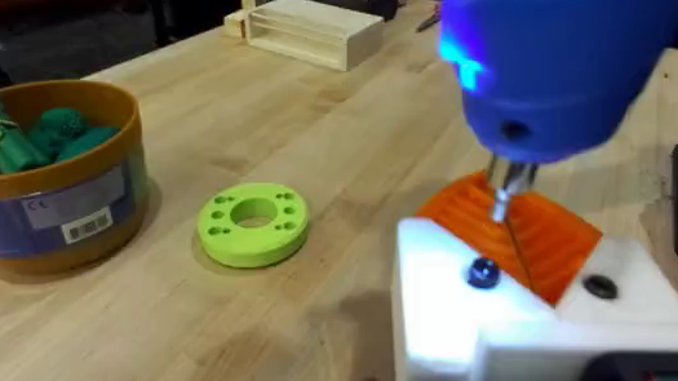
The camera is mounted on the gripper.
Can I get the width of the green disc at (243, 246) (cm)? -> roughly 8.4 cm
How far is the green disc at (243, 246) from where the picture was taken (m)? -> roughly 0.354 m
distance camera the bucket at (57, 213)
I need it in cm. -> roughly 31.1 cm
